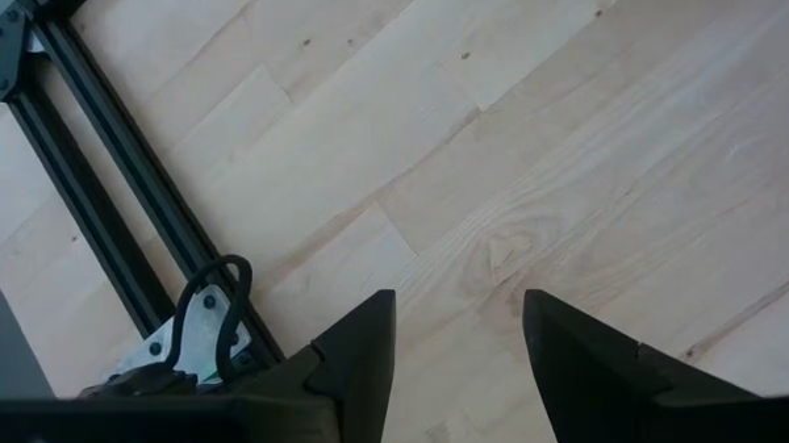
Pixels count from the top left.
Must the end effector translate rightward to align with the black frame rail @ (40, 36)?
No

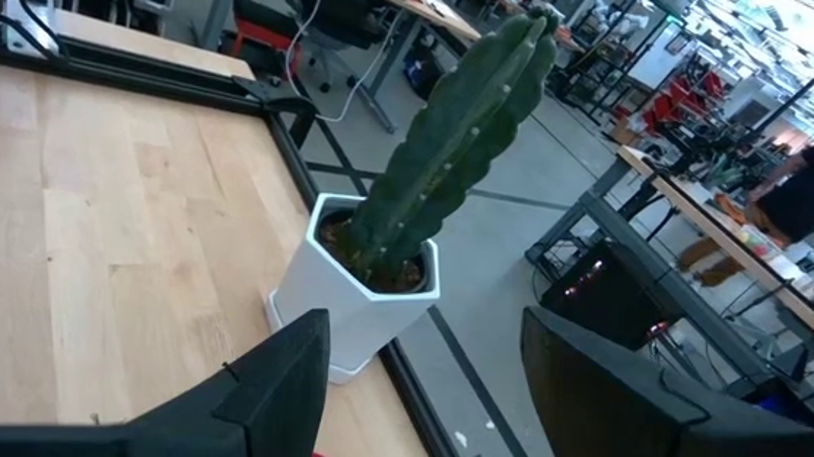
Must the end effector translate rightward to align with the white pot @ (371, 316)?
No

